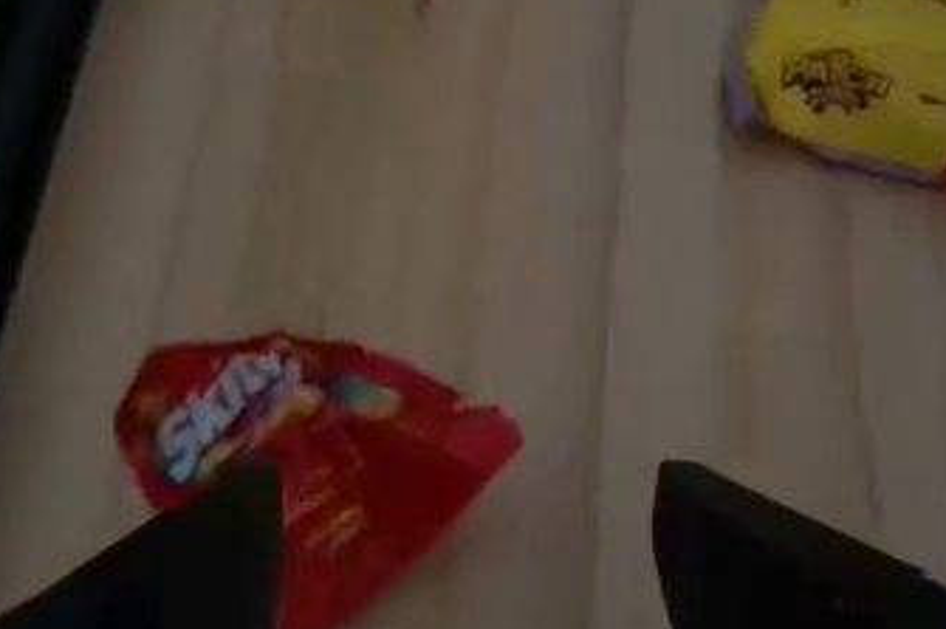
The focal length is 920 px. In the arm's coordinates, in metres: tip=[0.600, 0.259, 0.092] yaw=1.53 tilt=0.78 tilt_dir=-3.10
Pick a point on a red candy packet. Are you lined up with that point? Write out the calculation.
Red candy packet: at (385, 452)
Going straight down, the gripper lands at: (481, 600)
Offset right in the picture ≈ -0.016 m
Offset up in the picture ≈ 0.022 m
Picture right, in the arm's axes = (cos(yaw), sin(yaw)) = (cos(1.53), sin(1.53)) = (0.041, 0.999)
Picture up, in the arm's axes = (-sin(yaw), cos(yaw)) = (-0.999, 0.041)
Move = offset right × picture right + offset up × picture up = -0.016 × (0.041, 0.999) + 0.022 × (-0.999, 0.041) = (-0.023, -0.015) m
New position = tip + move = (0.600, 0.259) + (-0.023, -0.015) = (0.577, 0.244) m
Length of the move = √((-0.023)² + (-0.015)²) = 0.027 m
Lined up (within 0.02 m)? 0.027 ≥ 0.02, so no
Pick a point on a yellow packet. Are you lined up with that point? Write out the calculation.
Yellow packet: at (919, 55)
Going straight down, the gripper lands at: (481, 600)
Offset right in the picture ≈ 0.100 m
Offset up in the picture ≈ 0.111 m
Picture right, in the arm's axes = (cos(yaw), sin(yaw)) = (cos(1.53), sin(1.53)) = (0.041, 0.999)
Picture up, in the arm's axes = (-sin(yaw), cos(yaw)) = (-0.999, 0.041)
Move = offset right × picture right + offset up × picture up = 0.100 × (0.041, 0.999) + 0.111 × (-0.999, 0.041) = (-0.107, 0.104) m
New position = tip + move = (0.600, 0.259) + (-0.107, 0.104) = (0.493, 0.363) m
Length of the move = √((-0.107)² + 0.104²) = 0.149 m
Lined up (within 0.02 m)? 0.149 ≥ 0.02, so no
